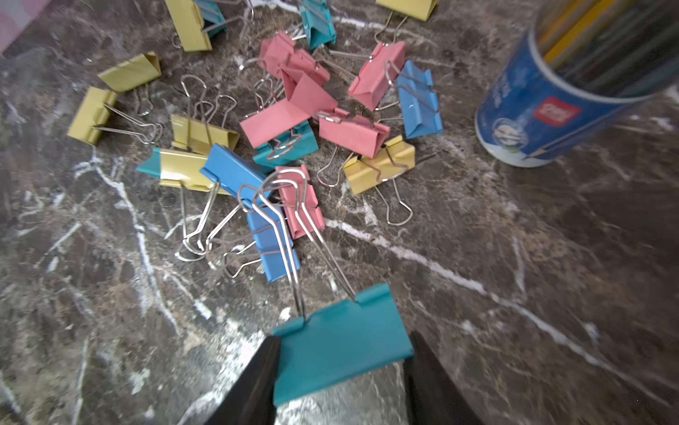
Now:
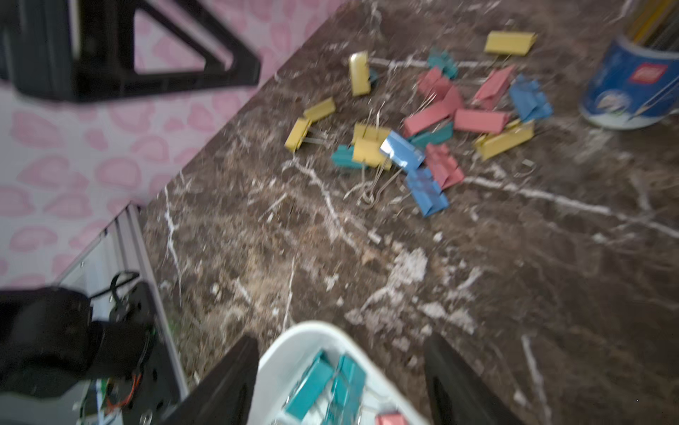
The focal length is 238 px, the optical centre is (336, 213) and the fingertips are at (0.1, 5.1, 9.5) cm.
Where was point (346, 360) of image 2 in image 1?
out of view
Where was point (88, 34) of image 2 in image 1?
out of view
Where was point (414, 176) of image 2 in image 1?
[257, 217]
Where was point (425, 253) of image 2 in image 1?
[267, 339]
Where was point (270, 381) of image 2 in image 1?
out of view
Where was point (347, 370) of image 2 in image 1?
out of view
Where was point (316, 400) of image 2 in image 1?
out of view
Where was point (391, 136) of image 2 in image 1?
[219, 151]
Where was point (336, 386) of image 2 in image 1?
out of view
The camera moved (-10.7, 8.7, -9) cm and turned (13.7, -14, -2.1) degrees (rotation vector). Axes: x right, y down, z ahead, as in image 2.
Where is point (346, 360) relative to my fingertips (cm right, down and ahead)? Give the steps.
Match in image 1: out of view, so can't triangulate
Estimated depth: about 22.0 cm
Right of the camera: about 0.9 cm
Down from the camera: about 12.7 cm
Offset = (right, down, depth) - fingertips = (0.9, 12.7, 22.0) - (0.1, 5.1, 9.5) = (0.8, 7.6, 12.5) cm
Between the fingers? no
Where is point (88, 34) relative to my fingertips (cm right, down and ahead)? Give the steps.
Match in image 1: out of view, so can't triangulate
Estimated depth: about 8.4 cm
Right of the camera: about -8.8 cm
Down from the camera: about -5.9 cm
Offset = (right, down, depth) - fingertips = (-8.8, -5.9, 8.4) - (0.1, 5.1, 9.5) = (-8.9, -11.0, -1.1) cm
Between the fingers? no
